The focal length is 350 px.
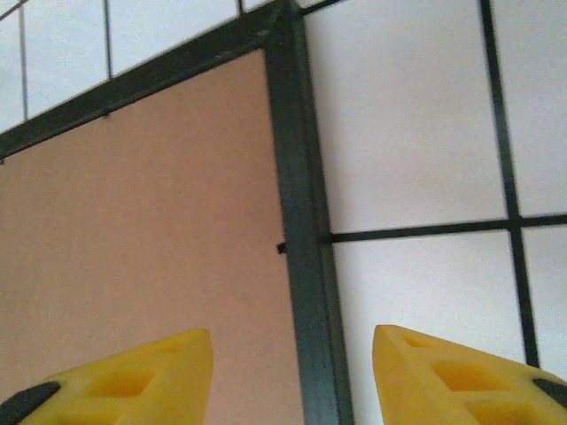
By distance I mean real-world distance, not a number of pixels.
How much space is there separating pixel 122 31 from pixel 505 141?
0.706 feet

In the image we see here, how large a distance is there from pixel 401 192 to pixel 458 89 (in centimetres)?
4.1

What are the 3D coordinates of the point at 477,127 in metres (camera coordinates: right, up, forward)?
(0.068, 0.031, 0.121)

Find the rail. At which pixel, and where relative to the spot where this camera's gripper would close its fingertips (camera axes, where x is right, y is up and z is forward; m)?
(306, 266), offset (0.007, 0.014, 0.053)

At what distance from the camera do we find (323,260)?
14.3 centimetres

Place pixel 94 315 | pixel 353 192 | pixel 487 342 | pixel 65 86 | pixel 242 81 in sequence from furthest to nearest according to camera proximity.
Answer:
pixel 65 86, pixel 94 315, pixel 242 81, pixel 353 192, pixel 487 342

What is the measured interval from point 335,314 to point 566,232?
83mm

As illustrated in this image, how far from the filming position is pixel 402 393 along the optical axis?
0.071 meters

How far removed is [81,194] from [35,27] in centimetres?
14.0

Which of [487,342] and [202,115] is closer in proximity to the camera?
[487,342]

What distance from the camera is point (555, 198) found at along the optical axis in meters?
0.110

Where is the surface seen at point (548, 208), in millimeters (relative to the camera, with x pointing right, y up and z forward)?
(85, 2, 111)

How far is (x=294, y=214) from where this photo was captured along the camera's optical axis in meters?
0.149

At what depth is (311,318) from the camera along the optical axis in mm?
144

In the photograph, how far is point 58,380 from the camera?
65 mm

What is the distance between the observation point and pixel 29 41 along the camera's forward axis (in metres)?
0.262

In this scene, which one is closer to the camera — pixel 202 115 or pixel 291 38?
pixel 291 38

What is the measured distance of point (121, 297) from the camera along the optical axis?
0.675 feet

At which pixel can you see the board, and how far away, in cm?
(134, 220), 20.2 cm
